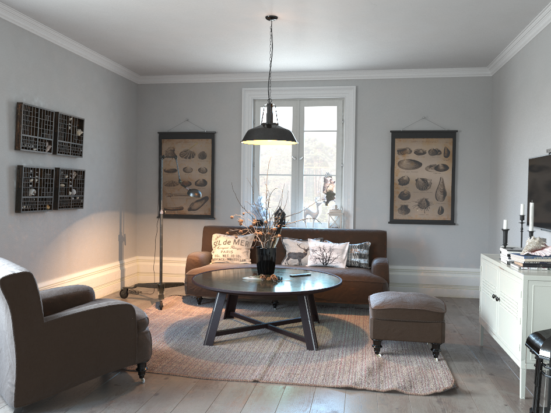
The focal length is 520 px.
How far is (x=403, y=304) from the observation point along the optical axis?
384 centimetres

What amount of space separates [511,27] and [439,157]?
1.89m

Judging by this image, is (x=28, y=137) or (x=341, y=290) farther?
(x=341, y=290)

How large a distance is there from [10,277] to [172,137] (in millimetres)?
4206

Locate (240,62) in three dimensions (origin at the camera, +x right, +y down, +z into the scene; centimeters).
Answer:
(-40, -167, 598)

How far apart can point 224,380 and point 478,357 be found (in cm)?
196

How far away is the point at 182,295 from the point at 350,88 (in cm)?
324

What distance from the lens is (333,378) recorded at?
3.40 m

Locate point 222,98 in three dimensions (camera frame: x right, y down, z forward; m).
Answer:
(-0.69, -1.39, 6.68)

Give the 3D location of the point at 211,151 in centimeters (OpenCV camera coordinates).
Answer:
(-82, -72, 668)

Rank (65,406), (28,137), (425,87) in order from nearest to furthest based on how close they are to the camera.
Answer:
(65,406) < (28,137) < (425,87)

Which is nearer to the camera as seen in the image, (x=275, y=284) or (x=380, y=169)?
(x=275, y=284)

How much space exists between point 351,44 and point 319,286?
2555mm

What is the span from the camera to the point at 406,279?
631 centimetres

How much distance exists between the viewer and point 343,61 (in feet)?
19.3

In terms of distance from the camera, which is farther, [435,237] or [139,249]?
[139,249]

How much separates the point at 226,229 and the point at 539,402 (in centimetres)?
395

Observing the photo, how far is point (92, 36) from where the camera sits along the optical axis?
508cm

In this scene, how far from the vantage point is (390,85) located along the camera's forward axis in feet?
20.7

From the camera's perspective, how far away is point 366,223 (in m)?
6.41

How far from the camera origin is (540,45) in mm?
4441

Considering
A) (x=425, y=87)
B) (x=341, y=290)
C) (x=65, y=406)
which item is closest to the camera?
(x=65, y=406)

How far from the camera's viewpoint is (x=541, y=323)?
3.11 m
